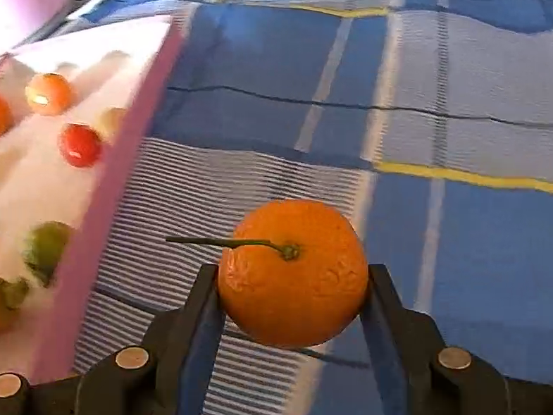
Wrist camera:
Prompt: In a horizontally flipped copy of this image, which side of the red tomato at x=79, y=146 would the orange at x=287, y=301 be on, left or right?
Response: left

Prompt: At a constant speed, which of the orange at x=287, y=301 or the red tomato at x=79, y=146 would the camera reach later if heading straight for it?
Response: the red tomato

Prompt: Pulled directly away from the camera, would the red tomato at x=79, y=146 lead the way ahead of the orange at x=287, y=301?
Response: yes

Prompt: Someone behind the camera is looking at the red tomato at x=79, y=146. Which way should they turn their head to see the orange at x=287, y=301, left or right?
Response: right

